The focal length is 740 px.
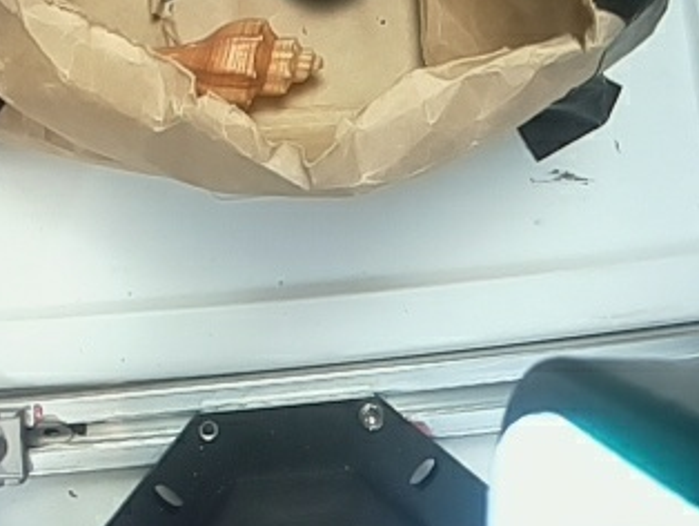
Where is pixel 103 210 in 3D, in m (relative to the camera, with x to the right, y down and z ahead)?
(-0.095, -0.019, 0.277)

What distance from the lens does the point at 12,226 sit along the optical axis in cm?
27.2

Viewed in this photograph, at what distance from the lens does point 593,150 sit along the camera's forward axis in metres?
0.310

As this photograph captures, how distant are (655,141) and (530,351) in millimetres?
98

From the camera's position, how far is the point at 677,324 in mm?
321

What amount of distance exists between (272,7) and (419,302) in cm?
13.0

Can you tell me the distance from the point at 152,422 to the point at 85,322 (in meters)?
0.047

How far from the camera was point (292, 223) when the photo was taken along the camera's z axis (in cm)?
29.0

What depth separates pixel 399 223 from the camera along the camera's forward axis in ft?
0.974

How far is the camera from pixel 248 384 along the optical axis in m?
0.291

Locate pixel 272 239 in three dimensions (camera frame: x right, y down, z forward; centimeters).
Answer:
(-2.9, -0.9, 28.9)

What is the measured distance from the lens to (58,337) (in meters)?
0.277

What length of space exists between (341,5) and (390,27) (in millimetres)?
22

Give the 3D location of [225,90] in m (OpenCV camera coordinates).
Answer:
(-0.045, -0.065, 0.271)

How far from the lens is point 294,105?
28.6cm

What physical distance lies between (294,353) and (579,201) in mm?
128

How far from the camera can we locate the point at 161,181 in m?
0.280

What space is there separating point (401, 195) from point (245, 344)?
0.276ft

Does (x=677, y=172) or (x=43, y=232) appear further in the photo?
(x=677, y=172)
